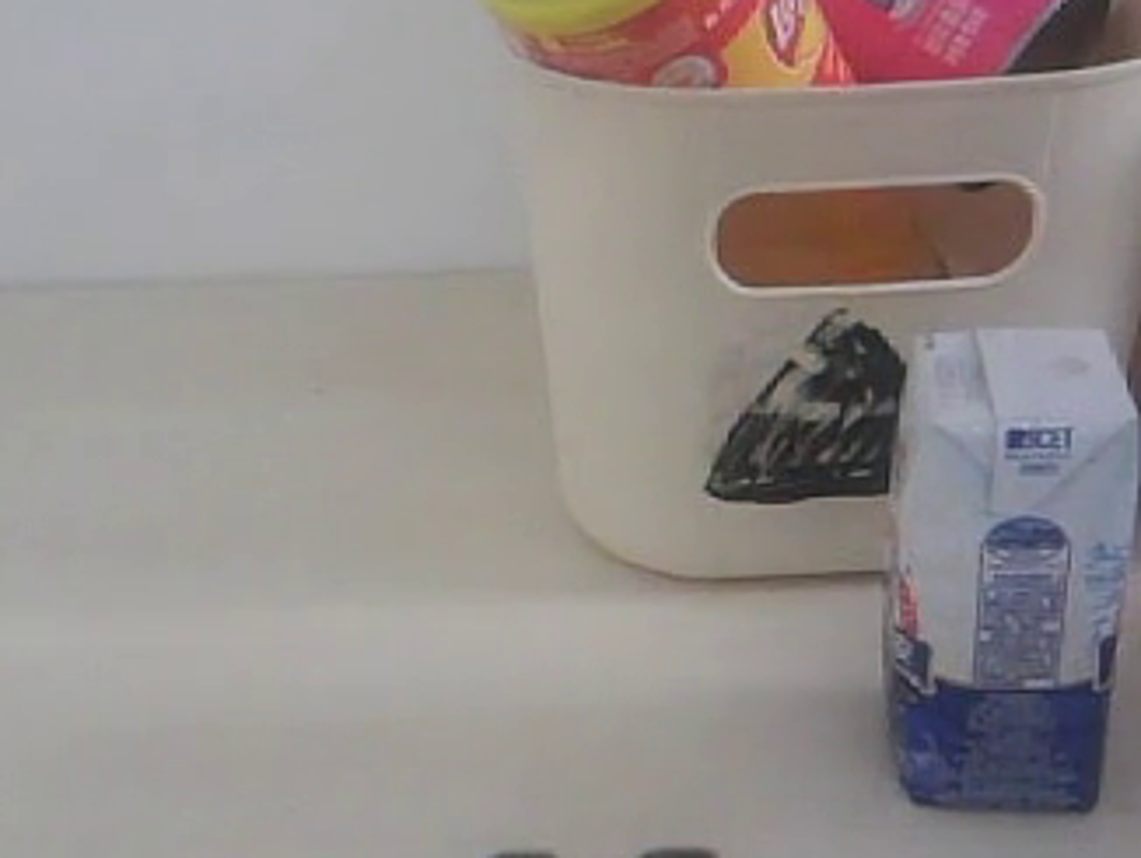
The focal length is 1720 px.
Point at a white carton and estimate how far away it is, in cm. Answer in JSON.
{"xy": [1016, 436], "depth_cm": 34.6}
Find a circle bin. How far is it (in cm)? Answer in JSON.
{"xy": [729, 390], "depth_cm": 44.5}
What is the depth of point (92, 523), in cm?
53.4
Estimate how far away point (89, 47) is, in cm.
63.9
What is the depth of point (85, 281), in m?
0.69
